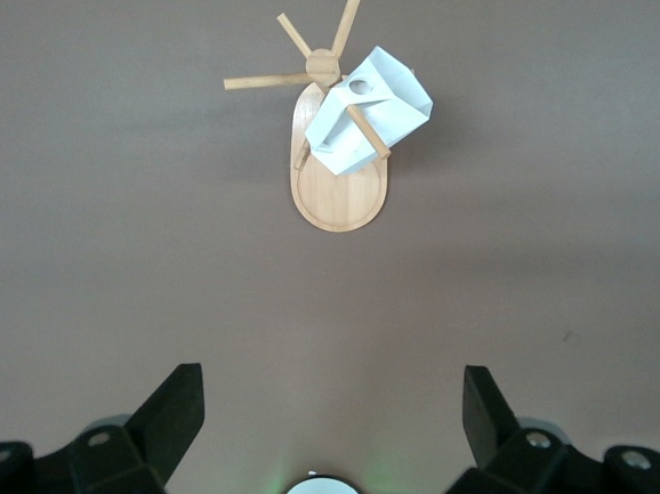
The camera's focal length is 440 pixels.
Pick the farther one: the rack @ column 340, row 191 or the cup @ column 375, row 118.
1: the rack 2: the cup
1
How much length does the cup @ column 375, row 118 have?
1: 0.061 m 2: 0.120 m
2
